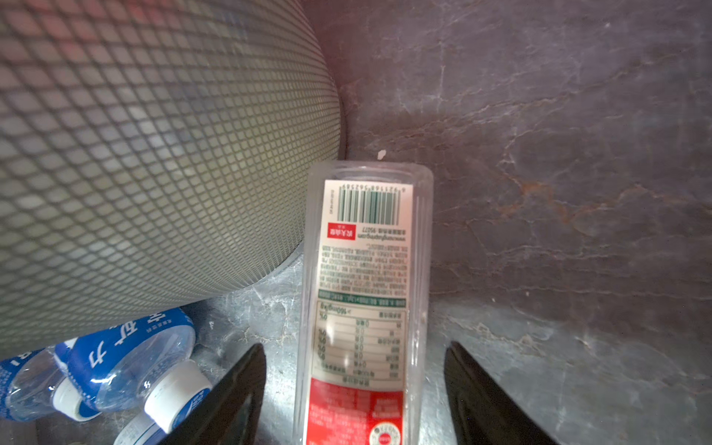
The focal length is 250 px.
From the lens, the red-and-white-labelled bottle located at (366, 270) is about 4.1 inches away.
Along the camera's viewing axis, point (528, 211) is 5.9 inches out.
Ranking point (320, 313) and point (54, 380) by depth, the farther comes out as point (54, 380).
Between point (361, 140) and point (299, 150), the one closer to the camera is point (299, 150).
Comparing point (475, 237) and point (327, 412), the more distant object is point (475, 237).
